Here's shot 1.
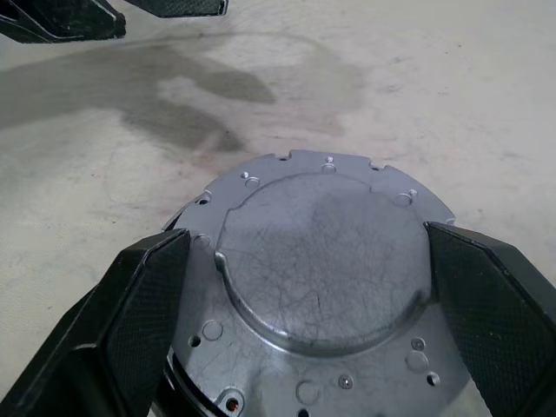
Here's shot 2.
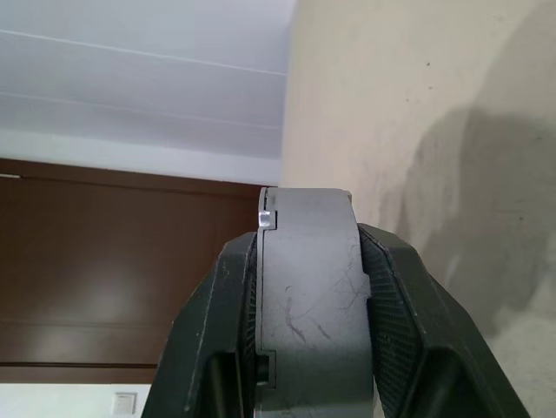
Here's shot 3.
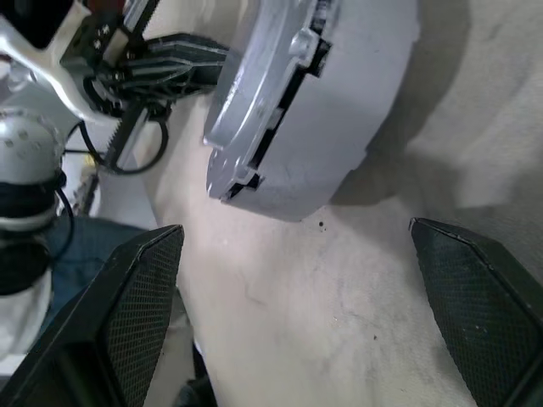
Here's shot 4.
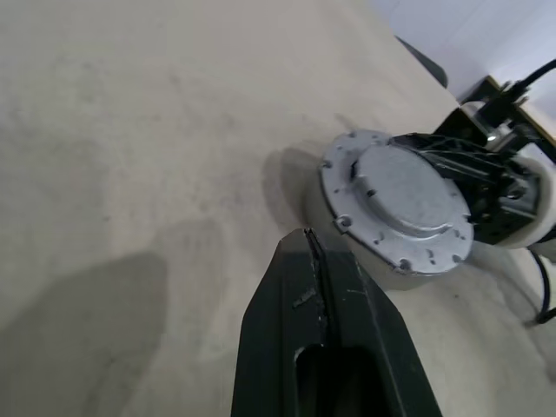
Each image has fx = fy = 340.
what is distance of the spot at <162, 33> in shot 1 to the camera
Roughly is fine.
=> Approximately 25 cm
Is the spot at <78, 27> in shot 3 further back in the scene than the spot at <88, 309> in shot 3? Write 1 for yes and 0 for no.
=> 1
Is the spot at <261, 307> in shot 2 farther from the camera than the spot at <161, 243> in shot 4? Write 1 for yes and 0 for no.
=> 0
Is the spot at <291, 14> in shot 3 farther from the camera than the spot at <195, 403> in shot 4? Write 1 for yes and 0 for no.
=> 0
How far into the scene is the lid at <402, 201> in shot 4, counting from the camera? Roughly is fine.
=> Approximately 18 cm
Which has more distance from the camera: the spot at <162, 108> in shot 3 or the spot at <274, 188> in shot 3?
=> The spot at <162, 108> in shot 3
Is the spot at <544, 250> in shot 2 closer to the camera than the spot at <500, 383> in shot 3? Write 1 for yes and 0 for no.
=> 0
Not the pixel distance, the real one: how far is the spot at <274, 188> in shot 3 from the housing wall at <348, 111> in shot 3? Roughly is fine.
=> Approximately 3 cm
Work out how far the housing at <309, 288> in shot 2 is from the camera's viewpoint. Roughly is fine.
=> Approximately 8 cm
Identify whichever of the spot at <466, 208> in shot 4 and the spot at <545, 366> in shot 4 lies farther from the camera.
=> The spot at <545, 366> in shot 4
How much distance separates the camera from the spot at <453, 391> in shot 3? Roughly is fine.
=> Approximately 9 cm
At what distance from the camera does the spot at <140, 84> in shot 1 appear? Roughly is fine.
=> Approximately 21 cm
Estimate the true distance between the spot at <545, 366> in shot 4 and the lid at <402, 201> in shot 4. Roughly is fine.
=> Approximately 18 cm
